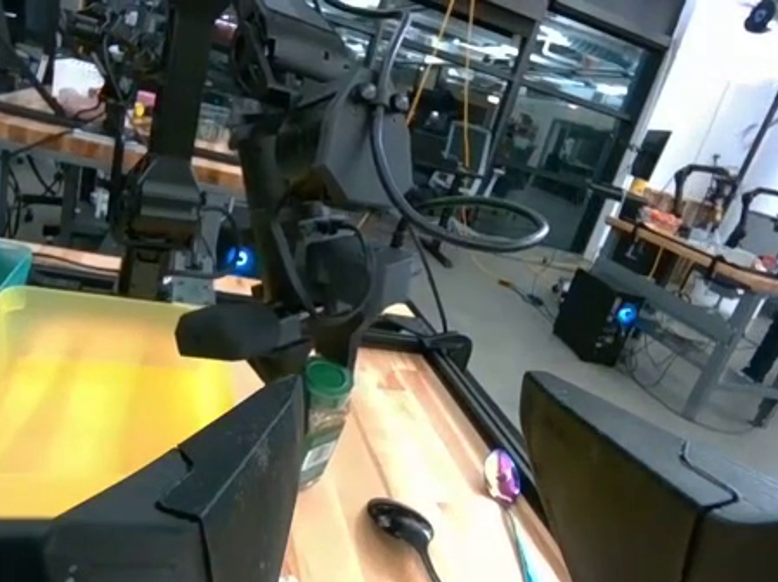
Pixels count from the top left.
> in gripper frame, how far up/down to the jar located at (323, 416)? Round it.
Down 0.16 m
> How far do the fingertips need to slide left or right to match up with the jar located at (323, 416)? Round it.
Left 0.05 m
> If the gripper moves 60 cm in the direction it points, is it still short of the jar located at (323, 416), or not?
No
